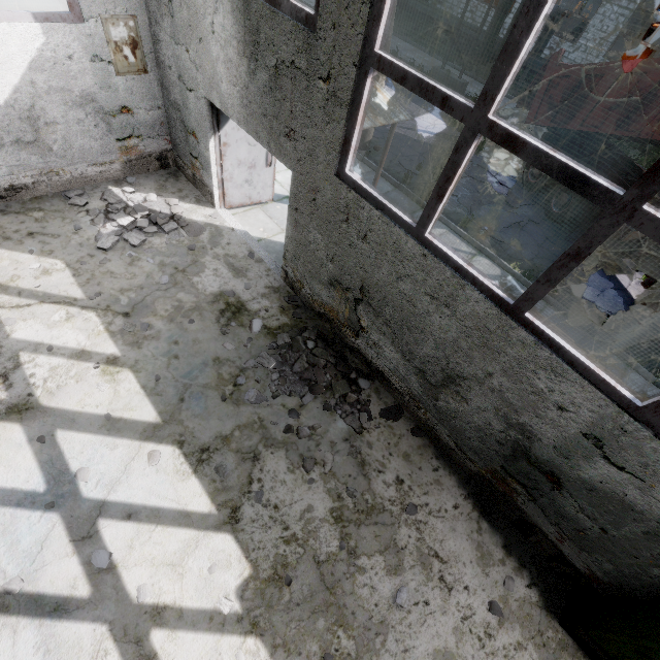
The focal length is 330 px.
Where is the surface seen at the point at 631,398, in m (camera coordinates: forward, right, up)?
(2.82, 2.58, -0.59)

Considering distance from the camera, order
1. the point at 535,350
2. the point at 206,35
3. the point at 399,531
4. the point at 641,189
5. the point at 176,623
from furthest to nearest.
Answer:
the point at 206,35 → the point at 399,531 → the point at 176,623 → the point at 535,350 → the point at 641,189

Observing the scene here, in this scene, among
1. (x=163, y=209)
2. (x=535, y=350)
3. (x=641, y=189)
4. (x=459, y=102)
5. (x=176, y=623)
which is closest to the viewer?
(x=641, y=189)

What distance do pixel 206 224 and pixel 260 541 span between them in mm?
5903

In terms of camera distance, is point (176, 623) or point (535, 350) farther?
point (176, 623)

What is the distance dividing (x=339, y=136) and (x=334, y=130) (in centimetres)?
10

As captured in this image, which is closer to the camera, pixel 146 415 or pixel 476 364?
pixel 476 364

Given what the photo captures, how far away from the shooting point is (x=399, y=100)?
44.0ft

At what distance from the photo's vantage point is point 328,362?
17.5 feet

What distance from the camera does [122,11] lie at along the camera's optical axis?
18.0 feet

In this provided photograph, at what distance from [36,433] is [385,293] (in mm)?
4815

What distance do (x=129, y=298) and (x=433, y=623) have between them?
6.30 m

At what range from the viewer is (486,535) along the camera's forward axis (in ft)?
14.8

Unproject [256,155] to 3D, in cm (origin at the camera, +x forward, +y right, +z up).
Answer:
(677, -151, 359)

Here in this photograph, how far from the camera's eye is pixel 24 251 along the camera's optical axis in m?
5.70

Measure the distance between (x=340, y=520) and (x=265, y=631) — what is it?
4.44 ft

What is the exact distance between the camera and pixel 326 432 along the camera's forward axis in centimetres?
491

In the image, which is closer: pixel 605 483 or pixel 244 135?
pixel 605 483

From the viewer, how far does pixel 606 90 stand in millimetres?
8203

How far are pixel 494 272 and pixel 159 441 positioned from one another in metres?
7.86

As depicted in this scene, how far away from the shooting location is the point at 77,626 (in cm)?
330

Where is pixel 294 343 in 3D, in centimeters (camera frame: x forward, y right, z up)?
(548, -59, -23)

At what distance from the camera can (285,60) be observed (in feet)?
12.7
